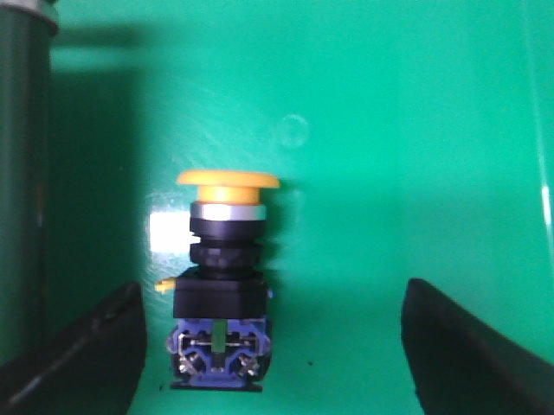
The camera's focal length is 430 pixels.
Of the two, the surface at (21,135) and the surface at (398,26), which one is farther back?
surface at (398,26)

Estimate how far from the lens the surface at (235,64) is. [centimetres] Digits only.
19.6

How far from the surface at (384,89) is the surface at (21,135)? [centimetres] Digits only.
14.8

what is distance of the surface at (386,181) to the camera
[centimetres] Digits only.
19.4

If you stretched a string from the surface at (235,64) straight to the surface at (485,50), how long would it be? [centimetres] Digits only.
11.7

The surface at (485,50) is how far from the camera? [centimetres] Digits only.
20.2

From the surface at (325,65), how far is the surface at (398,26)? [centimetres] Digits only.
3.9

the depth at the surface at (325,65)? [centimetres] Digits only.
19.8

